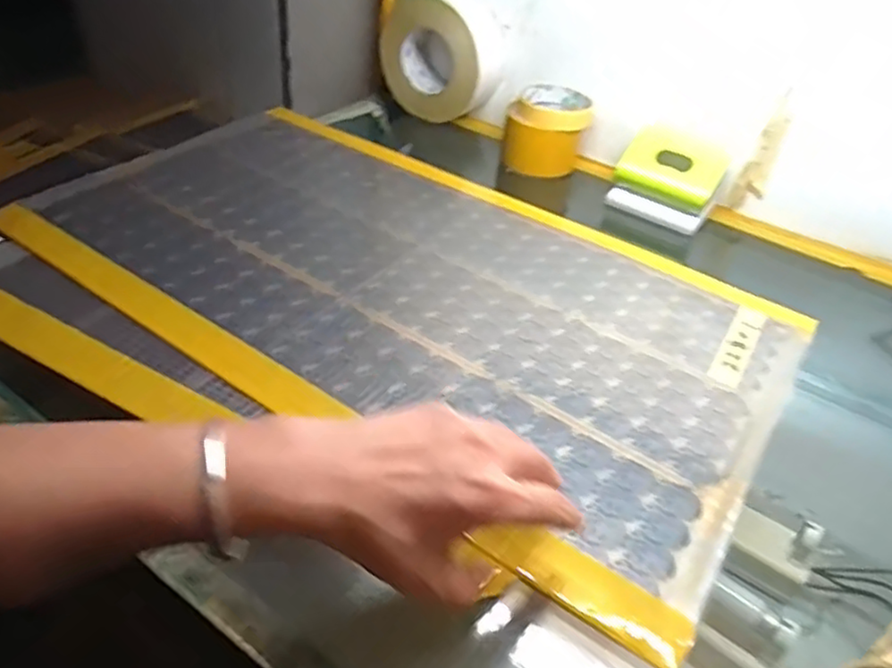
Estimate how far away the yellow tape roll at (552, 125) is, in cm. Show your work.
Endpoints: (547, 83), (547, 178)
Real span ~ 10.9 cm
Apparent span = 178 - 83 = 95 px
Focal length ~ 660 px
Distance from the camera = focal length * real span / apparent span = 660 * 10.9 / 95 = 75.7 cm
